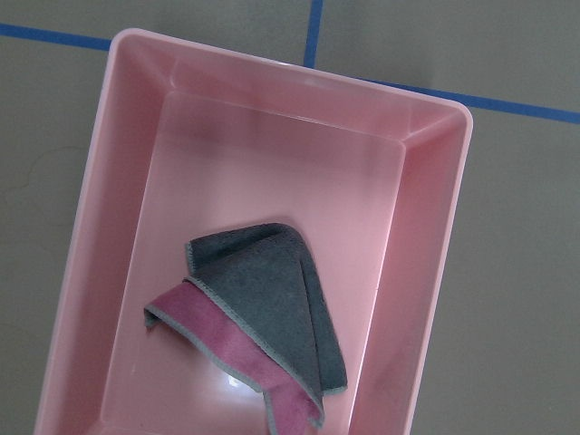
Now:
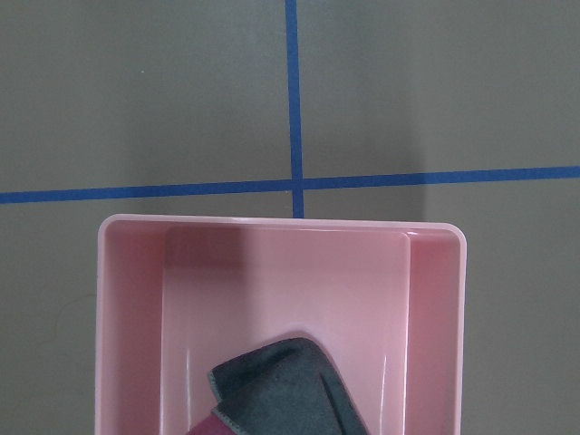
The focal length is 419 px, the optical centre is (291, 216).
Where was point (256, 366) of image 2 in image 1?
[236, 244]
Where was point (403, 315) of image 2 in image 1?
[386, 221]
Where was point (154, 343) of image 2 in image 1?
[136, 203]
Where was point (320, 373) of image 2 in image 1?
[299, 258]
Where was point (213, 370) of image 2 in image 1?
[192, 241]
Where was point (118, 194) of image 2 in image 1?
hidden
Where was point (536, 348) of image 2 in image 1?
[502, 272]
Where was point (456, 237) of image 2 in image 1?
[462, 118]
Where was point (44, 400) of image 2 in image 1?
[3, 249]
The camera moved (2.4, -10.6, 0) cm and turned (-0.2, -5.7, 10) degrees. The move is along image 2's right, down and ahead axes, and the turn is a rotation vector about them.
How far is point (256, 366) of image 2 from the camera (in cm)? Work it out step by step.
In image 1: (236, 244)
Lens distortion: small
Without the rotation = (236, 244) rotated by (0.2, 5.7, -10) degrees = (283, 248)
Shift in y = 248 - 366 = -118 px
Pixels from centre = 248 - 216 = 32 px
Depth = (focal length * move down - pixels from centre * move ahead) / shift = (419 * (-10.6) - 32 * 0) / (-118) = (-4441.4 - 0) / (-118) = -4441.4 / (-118) = 37.6 cm
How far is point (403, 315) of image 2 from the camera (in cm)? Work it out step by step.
In image 1: (386, 221)
Lens distortion: small
Without the rotation = (386, 221) rotated by (0.2, 5.7, -10) degrees = (430, 199)
Shift in y = 199 - 315 = -116 px
Pixels from centre = 199 - 216 = -17 px
Depth = (focal length * move down - pixels from centre * move ahead) / shift = (419 * (-10.6) - (-17) * 0) / (-116) = (-4441.4 - 0) / (-116) = -4441.4 / (-116) = 38.3 cm
